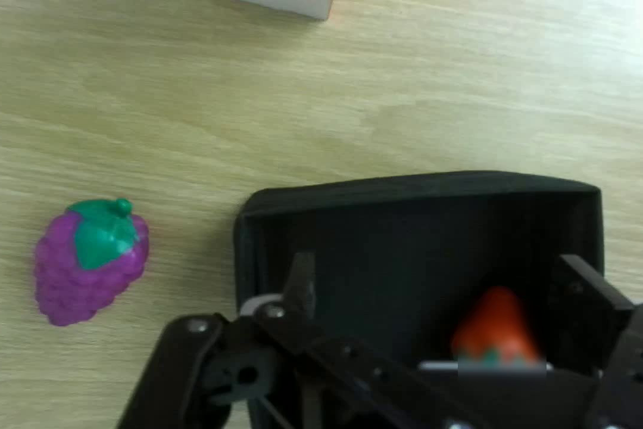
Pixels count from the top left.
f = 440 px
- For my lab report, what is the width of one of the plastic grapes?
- Probably around 6.2 cm.
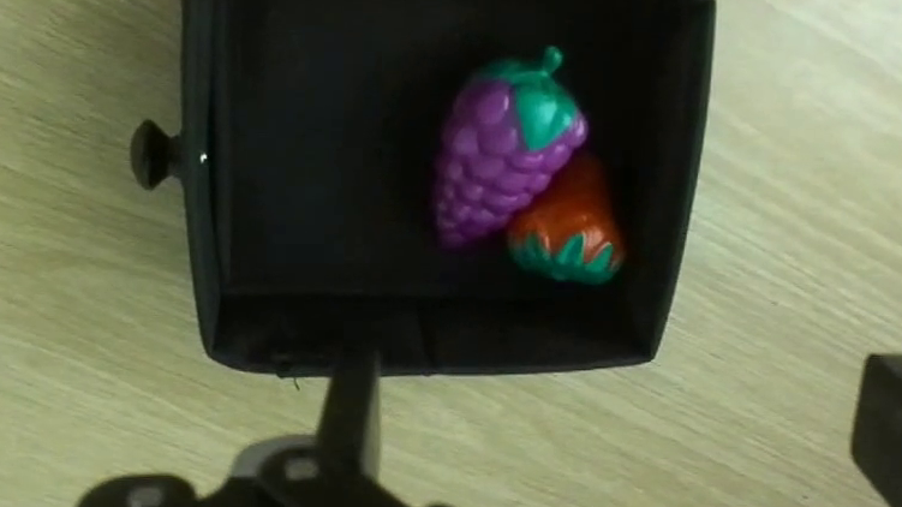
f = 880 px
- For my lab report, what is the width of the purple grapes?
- Probably around 5.7 cm.
